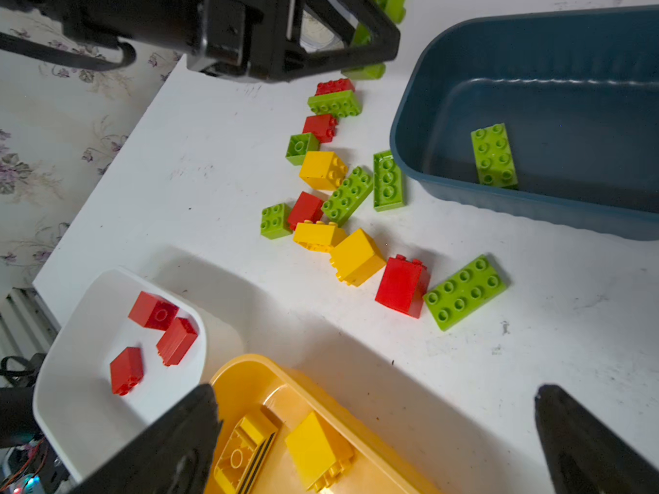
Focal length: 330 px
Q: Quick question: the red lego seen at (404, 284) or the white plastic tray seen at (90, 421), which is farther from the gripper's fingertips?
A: white plastic tray
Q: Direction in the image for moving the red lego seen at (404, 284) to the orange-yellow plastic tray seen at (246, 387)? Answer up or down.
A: down
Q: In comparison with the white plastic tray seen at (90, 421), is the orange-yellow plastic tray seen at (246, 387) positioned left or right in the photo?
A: right
